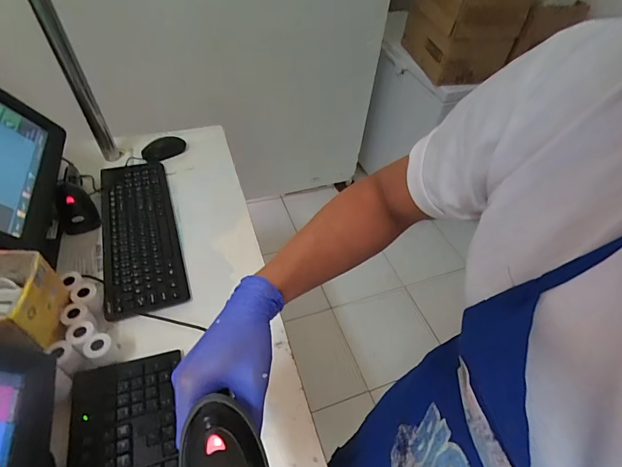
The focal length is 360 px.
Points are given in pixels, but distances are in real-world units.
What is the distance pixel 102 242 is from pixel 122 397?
1.013ft

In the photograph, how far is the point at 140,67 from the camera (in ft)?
2.767

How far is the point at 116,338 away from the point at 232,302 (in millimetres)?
332

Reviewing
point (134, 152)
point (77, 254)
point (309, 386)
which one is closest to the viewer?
point (77, 254)

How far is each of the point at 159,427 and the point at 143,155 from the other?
602 mm

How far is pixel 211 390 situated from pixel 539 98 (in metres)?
0.343

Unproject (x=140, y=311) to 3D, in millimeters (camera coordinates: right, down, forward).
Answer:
(-287, 130, 604)

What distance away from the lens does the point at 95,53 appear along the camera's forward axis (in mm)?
847

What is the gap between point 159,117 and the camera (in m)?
1.061

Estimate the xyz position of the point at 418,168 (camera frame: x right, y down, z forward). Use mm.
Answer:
(110, -66, 367)

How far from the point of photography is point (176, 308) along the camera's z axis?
624 mm

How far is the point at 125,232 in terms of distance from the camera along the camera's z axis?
69.7 cm

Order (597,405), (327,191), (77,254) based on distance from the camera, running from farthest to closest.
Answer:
(327,191) > (77,254) > (597,405)

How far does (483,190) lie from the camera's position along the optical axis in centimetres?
29.4

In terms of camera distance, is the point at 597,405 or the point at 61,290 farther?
the point at 61,290

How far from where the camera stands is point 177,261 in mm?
670

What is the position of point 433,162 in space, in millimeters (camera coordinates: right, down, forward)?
(119, -69, 348)

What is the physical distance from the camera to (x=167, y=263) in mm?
664

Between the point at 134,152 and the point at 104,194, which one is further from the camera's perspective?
the point at 134,152

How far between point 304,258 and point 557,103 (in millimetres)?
258

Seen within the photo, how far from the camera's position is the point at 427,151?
35.7 cm

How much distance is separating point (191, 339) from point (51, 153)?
49.0cm

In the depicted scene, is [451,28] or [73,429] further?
[451,28]
